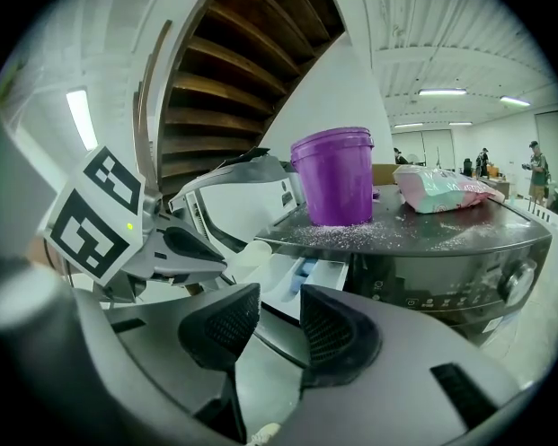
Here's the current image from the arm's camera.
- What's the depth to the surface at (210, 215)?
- 54.6 centimetres
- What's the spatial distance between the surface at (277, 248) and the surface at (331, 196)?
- 13.8 centimetres
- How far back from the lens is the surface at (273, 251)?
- 28.1 centimetres
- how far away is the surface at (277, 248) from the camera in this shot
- 26.1 centimetres
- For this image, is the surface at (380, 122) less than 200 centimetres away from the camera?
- yes
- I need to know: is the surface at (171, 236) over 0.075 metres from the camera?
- yes
